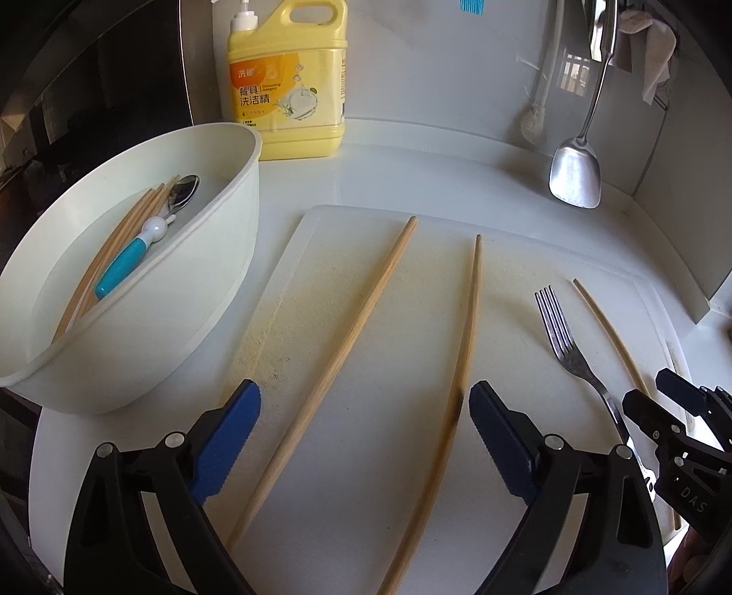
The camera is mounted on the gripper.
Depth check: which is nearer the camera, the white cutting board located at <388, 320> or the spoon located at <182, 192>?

Of the white cutting board located at <388, 320> and the spoon located at <182, 192>, nearest the camera position is the white cutting board.

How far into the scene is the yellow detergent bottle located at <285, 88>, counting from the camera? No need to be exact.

The yellow detergent bottle located at <285, 88> sits 9 inches from the camera.

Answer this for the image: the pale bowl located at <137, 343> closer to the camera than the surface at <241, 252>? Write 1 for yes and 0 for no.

1

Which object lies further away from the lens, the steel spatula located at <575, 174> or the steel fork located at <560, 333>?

Given the steel spatula located at <575, 174> and the steel fork located at <560, 333>, the farther one from the lens is the steel spatula.

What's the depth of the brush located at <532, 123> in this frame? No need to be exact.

Along the camera's viewing axis, the brush located at <532, 123> is 11 inches out.

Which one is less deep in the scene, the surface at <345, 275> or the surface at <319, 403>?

Comparing the surface at <345, 275> with the surface at <319, 403>, the nearer to the camera is the surface at <319, 403>.

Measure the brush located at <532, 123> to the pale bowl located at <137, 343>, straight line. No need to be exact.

The segment joining the brush located at <532, 123> and the pale bowl located at <137, 343> has a length of 19 inches.

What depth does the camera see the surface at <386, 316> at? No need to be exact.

The camera's distance to the surface at <386, 316> comes out to 6 inches.

